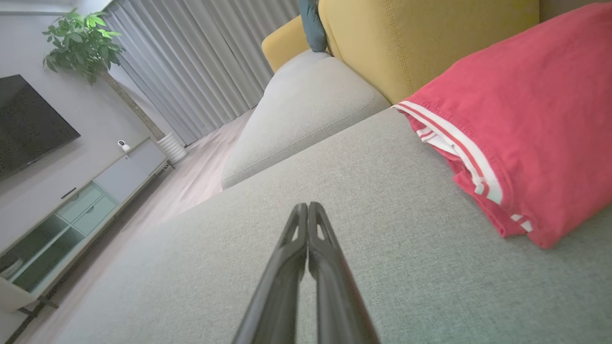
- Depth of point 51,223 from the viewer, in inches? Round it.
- Approx. 67 inches.
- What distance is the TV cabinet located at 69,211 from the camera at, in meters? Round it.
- Approx. 1.81 meters.
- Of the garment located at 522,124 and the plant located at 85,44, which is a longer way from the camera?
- The plant.
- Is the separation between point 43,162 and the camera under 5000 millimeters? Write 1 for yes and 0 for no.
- 1
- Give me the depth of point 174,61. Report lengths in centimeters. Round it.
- Approx. 352 centimeters.
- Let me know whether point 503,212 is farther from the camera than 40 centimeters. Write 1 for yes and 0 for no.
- 0
